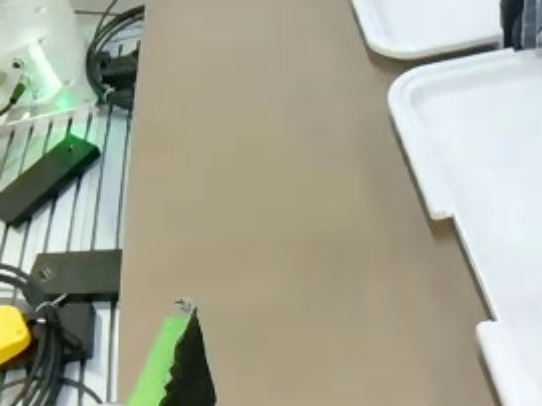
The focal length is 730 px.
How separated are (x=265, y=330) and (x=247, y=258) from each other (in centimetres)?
7.1

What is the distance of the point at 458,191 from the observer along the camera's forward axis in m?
0.543

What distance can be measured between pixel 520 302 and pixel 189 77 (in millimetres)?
422

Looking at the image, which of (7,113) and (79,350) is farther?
(7,113)

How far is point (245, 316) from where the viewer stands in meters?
0.510

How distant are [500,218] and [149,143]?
329 mm

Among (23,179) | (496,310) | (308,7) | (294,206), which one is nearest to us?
(496,310)

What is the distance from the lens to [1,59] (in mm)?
968

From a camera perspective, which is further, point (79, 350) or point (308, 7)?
point (308, 7)

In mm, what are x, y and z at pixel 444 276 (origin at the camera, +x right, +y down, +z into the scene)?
(120, 53, 498)

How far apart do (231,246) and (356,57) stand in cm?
25.6

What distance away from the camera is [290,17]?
79.0cm

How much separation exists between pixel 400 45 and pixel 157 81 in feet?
0.839

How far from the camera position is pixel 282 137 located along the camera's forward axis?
640mm

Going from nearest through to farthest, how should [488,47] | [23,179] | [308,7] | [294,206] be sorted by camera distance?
[294,206] → [488,47] → [308,7] → [23,179]

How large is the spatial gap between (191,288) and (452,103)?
0.274 meters

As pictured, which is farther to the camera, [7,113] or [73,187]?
[7,113]

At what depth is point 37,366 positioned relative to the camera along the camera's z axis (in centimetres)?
67.4

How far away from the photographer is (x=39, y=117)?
99.4 cm

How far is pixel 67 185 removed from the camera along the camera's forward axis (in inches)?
35.22

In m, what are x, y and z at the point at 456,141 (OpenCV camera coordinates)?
(0.152, -0.049, 0.582)

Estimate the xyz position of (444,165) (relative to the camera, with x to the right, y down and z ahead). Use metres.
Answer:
(0.137, -0.028, 0.564)

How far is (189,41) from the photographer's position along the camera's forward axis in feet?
2.600
